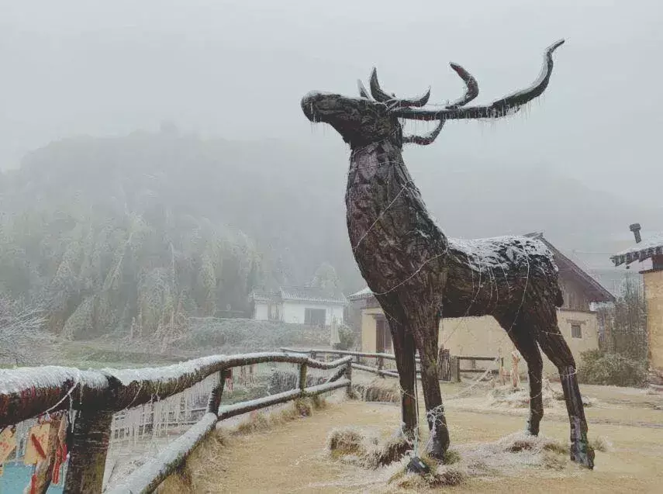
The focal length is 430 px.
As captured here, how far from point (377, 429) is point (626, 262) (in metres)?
11.9

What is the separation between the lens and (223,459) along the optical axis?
127 inches

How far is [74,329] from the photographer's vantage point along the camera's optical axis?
82.7 ft

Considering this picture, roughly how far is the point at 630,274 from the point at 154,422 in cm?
5340

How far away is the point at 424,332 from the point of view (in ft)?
9.39

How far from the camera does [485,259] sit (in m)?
3.35

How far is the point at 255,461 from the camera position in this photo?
3.30 metres

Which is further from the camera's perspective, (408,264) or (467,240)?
(467,240)

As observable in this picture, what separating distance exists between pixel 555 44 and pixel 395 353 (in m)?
2.56

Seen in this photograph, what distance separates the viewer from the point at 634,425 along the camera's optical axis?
6285 millimetres

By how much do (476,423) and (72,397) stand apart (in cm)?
529

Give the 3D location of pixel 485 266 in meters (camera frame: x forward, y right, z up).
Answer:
(3.29, 1.18, -0.15)

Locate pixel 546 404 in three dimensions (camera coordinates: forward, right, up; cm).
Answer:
(772, 388, -284)

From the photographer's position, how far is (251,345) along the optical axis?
27000mm

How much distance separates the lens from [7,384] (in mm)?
930

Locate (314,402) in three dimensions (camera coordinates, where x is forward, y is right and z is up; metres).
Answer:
(6.31, -0.25, -2.29)

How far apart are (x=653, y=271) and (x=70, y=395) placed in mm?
14799

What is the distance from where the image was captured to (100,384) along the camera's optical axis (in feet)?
4.43

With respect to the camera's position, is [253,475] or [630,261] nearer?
[253,475]

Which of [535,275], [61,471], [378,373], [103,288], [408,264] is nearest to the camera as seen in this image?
[61,471]

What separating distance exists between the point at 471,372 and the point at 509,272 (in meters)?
12.0

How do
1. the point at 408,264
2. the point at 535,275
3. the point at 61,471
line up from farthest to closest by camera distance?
the point at 535,275, the point at 408,264, the point at 61,471

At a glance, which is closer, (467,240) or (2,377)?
(2,377)
